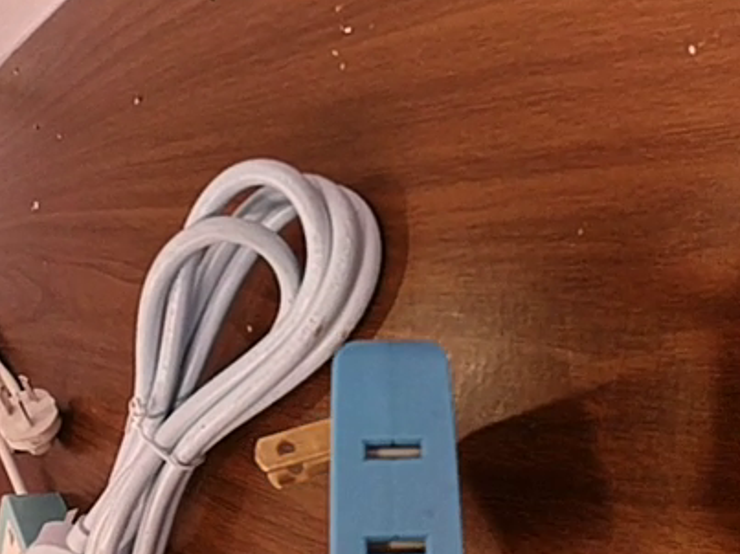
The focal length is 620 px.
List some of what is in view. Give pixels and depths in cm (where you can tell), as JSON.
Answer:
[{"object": "blue plug", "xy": [390, 527], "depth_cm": 7.1}, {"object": "coiled white cable", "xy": [237, 364]}]

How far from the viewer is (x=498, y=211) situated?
144 mm

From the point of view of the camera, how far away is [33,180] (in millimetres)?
381

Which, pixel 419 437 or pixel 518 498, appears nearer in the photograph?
pixel 419 437

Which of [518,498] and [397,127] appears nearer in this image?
[518,498]

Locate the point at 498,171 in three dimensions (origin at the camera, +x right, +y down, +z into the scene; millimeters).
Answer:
(31, -25, 145)

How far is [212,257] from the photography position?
0.582ft

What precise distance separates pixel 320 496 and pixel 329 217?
0.077 m

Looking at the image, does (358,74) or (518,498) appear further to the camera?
(358,74)

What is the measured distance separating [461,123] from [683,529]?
0.356 feet

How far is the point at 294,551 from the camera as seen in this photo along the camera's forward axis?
6.71 inches

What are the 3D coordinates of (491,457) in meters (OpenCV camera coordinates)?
(0.027, 0.041, 0.135)

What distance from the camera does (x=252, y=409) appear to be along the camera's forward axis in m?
0.177

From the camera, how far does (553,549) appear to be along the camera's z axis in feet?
0.398

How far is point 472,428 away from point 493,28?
0.101m

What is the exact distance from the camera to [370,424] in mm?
79

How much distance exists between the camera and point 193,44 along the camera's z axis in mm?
257

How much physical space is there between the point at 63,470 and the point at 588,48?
0.301 meters
